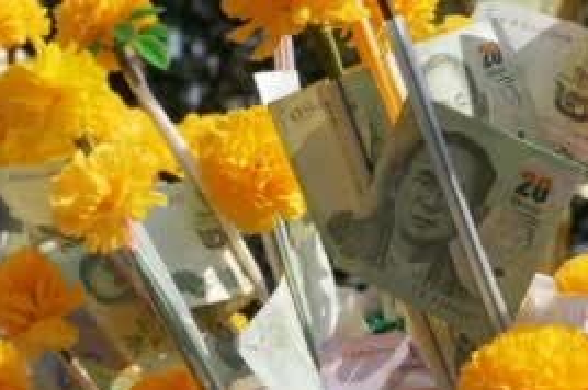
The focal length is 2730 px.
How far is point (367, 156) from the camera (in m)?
1.262
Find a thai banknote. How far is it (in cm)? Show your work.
Position in the image: (426, 224)
Edges: (334, 259), (582, 171)
Size in pixels = sqrt((582 - 334)^2 + (259 - 171)^2) = 263 px
Physical size: about 11.8 cm
Distance = focal length * physical size / size in pixels = 2730 * 11.8 / 263 = 122.5 cm
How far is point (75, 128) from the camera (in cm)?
144.7
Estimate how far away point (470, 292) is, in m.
1.218
